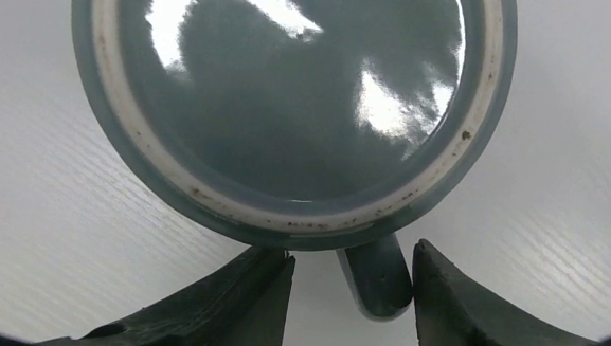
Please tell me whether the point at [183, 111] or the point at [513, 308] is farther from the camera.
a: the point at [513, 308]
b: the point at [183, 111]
b

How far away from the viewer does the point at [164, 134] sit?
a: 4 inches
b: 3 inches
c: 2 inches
a

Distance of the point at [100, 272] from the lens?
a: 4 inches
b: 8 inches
b

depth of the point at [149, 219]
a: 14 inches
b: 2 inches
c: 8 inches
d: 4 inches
c

